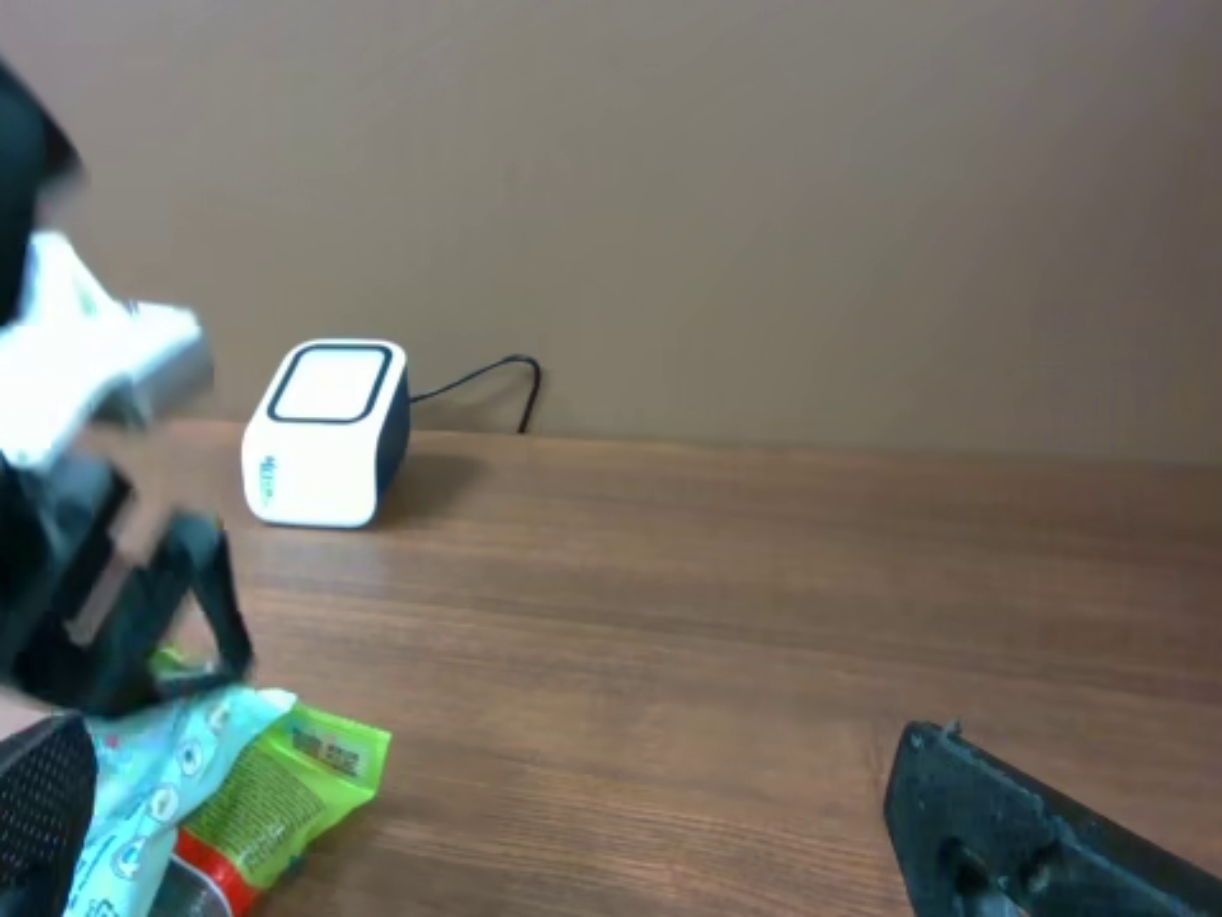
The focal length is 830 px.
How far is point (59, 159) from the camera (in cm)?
19.1
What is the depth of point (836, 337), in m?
0.566
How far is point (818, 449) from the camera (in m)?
0.591
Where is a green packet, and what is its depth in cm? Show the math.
Pixel: (304, 778)
Opposite edges: (228, 778), (300, 857)
Size in pixels = √((300 − 228)² + (857 − 778)²) = 107 px
True size ≈ 3.7 cm
Distance = focal length × true size / size in pixels = 830 × 3.7 / 107 = 28.7 cm
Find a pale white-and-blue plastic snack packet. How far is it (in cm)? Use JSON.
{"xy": [169, 750], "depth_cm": 28.3}
